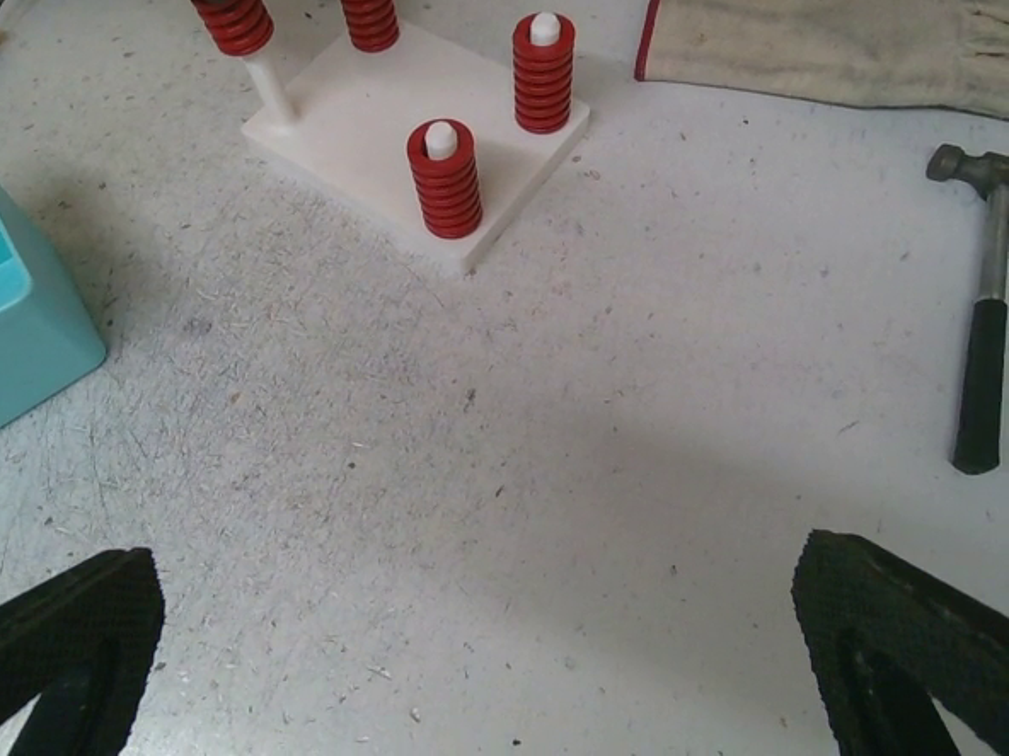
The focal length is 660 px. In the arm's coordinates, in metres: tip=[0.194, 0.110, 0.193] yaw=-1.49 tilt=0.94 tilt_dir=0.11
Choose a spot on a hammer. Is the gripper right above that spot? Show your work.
Hammer: at (977, 457)
Where the gripper would land: (492, 642)
Offset right in the picture ≈ 0.198 m
Offset up in the picture ≈ 0.066 m
Picture right, in the arm's axes = (cos(yaw), sin(yaw)) = (cos(-1.49), sin(-1.49)) = (0.081, -0.997)
Picture up, in the arm's axes = (-sin(yaw), cos(yaw)) = (0.997, 0.081)
Move = offset right * picture right + offset up * picture up = 0.198 * (0.081, -0.997) + 0.066 * (0.997, 0.081) = (0.082, -0.192) m
New position = tip + move = (0.194, 0.110) + (0.082, -0.192) = (0.276, -0.082) m
Distance to move = sqrt(0.082^2 + (-0.192)^2) = 0.209 m
Lined up (within 0.02 m)? 0.209 >= 0.02, so no
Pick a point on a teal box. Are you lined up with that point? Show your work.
Teal box: at (7, 331)
Where the gripper would land: (492, 642)
Offset right in the picture ≈ -0.197 m
Offset up in the picture ≈ 0.115 m
Picture right, in the arm's axes = (cos(yaw), sin(yaw)) = (cos(-1.49), sin(-1.49)) = (0.081, -0.997)
Picture up, in the arm's axes = (-sin(yaw), cos(yaw)) = (0.997, 0.081)
Move = offset right * picture right + offset up * picture up = -0.197 * (0.081, -0.997) + 0.115 * (0.997, 0.081) = (0.099, 0.206) m
New position = tip + move = (0.194, 0.110) + (0.099, 0.206) = (0.293, 0.316) m
Distance to move = sqrt(0.099^2 + 0.206^2) = 0.229 m
Lined up (within 0.02 m)? 0.229 >= 0.02, so no
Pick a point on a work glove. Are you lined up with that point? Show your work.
Work glove: at (832, 24)
Where the gripper would land: (492, 642)
Offset right in the picture ≈ 0.194 m
Offset up in the picture ≈ 0.307 m
Picture right, in the arm's axes = (cos(yaw), sin(yaw)) = (cos(-1.49), sin(-1.49)) = (0.081, -0.997)
Picture up, in the arm's axes = (-sin(yaw), cos(yaw)) = (0.997, 0.081)
Move = offset right * picture right + offset up * picture up = 0.194 * (0.081, -0.997) + 0.307 * (0.997, 0.081) = (0.322, -0.169) m
New position = tip + move = (0.194, 0.110) + (0.322, -0.169) = (0.516, -0.059) m
Distance to move = sqrt(0.322^2 + (-0.169)^2) = 0.364 m
Lined up (within 0.02 m)? 0.364 >= 0.02, so no
